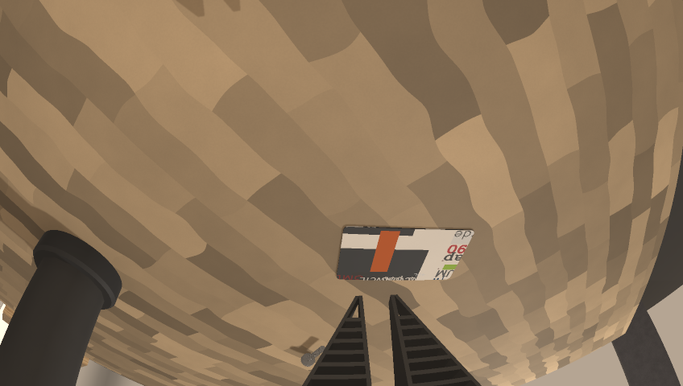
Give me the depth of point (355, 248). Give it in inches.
7.9

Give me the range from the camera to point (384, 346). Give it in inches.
12.1

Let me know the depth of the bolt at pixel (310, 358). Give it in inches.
11.8

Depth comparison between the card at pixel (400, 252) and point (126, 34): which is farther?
card at pixel (400, 252)

